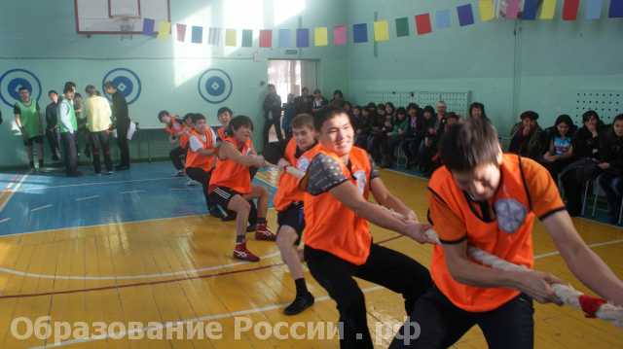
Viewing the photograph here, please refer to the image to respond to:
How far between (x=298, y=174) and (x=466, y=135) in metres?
1.98

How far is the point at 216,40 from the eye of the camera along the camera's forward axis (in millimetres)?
11516

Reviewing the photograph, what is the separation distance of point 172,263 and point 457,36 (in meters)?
7.12

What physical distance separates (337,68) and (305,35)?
1586 millimetres

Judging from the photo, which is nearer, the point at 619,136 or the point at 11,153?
the point at 619,136

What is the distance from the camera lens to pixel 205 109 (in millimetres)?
11680

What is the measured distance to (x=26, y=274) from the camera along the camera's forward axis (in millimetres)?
4316

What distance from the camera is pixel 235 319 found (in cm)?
339

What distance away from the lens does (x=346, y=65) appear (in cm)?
1312

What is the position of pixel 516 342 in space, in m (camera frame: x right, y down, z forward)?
(0.68, 0.56, 1.71)

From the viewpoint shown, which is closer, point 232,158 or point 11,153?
point 232,158

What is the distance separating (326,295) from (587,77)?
552cm

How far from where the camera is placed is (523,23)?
802 cm

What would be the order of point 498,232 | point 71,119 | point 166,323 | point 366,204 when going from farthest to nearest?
1. point 71,119
2. point 166,323
3. point 366,204
4. point 498,232

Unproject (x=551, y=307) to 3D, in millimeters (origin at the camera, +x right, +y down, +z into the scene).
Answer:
(1635, 909, 3479)

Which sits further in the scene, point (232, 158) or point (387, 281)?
point (232, 158)

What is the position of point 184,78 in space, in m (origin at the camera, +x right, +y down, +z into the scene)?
(-2.85, -2.16, 11.45)

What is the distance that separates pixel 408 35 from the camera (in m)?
10.3

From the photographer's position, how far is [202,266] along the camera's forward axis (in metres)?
4.45

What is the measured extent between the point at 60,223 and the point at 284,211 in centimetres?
359

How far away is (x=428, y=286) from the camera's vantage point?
2363 mm

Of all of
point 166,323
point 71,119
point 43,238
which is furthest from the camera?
point 71,119

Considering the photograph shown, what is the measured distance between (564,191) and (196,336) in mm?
4837
